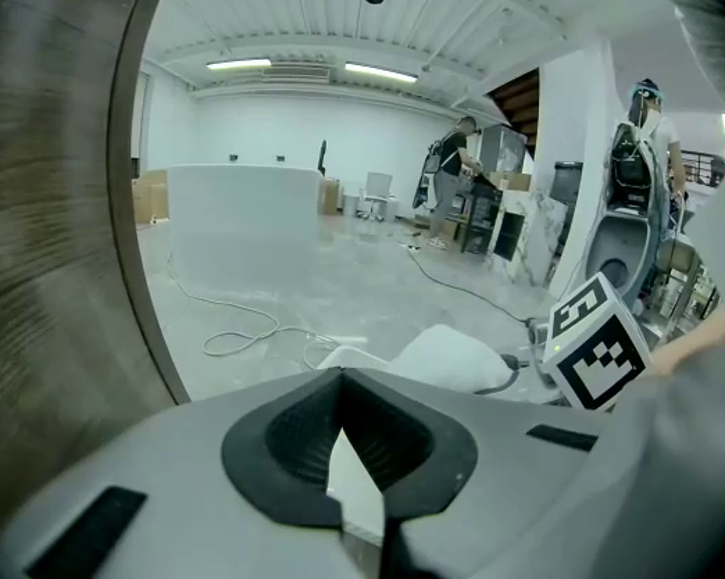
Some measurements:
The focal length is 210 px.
Please report the distance between the lens and point x=440, y=106.
=> 326 cm.
What depth does the camera see point x=459, y=293 at?
=> 137 cm.
Which is nearer to us in this shot, point x=418, y=115 or point x=396, y=317?
=> Point x=396, y=317.
Which is at a greater distance from the camera, point x=379, y=170 or point x=343, y=235?
=> Point x=379, y=170.
Estimate depth: point x=435, y=299.
=> 123 cm.
